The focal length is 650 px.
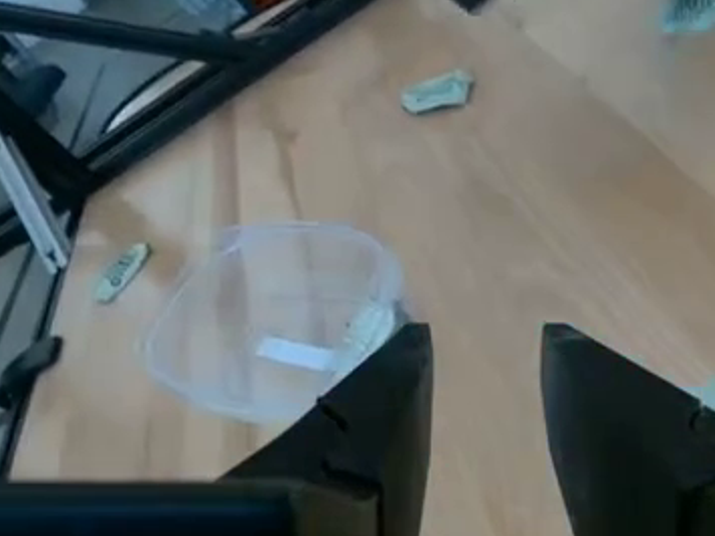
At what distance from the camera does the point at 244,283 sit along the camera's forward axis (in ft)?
1.362

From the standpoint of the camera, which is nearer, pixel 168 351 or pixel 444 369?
pixel 444 369

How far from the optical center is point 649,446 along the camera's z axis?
6.5cm

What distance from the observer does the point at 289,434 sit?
0.229 feet

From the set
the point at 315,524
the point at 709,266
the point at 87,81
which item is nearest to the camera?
the point at 315,524

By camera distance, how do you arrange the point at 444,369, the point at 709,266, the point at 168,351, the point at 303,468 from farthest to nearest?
the point at 168,351 → the point at 444,369 → the point at 709,266 → the point at 303,468

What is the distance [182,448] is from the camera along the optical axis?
1.148 ft

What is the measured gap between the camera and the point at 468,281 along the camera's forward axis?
0.307 m

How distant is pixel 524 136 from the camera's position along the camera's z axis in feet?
1.151

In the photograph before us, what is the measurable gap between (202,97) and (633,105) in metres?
0.443

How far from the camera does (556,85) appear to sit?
0.363 metres

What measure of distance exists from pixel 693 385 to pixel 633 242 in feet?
0.235

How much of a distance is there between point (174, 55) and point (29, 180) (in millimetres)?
177

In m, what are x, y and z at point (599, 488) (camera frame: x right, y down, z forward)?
(0.030, 0.027, 0.079)

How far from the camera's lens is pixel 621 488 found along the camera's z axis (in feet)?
0.237

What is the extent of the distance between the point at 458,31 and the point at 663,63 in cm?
18.6

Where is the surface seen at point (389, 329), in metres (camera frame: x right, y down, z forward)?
(0.016, 0.029, 0.310)

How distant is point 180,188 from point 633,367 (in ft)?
1.733

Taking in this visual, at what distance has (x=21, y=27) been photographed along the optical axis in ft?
1.946

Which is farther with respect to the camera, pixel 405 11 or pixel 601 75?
pixel 405 11

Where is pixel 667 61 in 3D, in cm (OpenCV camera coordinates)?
(16.3, -10.8, 32.3)

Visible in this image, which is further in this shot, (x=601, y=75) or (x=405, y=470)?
(x=601, y=75)
